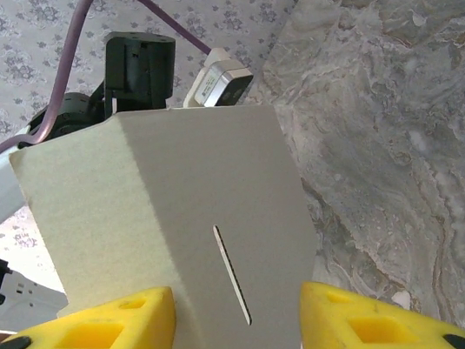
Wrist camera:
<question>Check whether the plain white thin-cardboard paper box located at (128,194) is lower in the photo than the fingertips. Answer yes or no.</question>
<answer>No</answer>
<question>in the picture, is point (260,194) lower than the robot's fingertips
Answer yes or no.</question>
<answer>No</answer>
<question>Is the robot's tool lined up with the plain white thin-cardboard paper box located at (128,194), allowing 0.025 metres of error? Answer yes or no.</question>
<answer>No</answer>
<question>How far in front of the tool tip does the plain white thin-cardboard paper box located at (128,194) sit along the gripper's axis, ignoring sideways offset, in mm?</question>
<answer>12 millimetres</answer>
